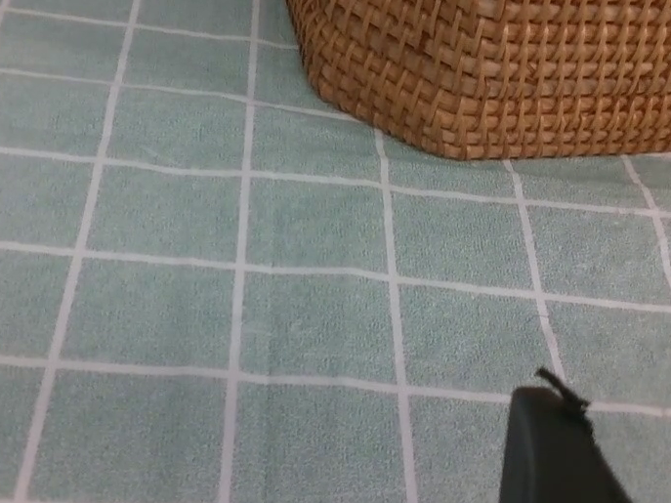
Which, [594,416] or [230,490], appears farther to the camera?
[594,416]

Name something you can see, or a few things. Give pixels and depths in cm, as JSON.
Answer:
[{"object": "basket", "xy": [594, 13], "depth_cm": 28.2}]

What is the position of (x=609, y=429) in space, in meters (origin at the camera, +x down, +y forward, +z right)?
(0.049, 0.249, 0.076)

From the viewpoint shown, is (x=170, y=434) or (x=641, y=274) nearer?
(x=170, y=434)

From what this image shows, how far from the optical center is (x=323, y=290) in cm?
26.3

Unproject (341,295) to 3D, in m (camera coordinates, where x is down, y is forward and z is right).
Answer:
(0.013, 0.263, 0.002)

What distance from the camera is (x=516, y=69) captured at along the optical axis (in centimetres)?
29.0

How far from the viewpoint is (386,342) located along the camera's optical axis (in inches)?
10.02

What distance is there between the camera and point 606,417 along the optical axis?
25.2cm

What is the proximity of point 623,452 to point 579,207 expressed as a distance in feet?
0.32

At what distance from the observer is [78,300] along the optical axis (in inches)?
9.62

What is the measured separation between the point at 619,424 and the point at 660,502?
2.4cm

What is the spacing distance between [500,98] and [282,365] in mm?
121

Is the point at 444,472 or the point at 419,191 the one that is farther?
the point at 419,191

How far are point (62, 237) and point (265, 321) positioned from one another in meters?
0.07

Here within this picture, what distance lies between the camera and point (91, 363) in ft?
0.76

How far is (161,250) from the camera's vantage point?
262mm

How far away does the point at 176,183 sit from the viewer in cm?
28.3
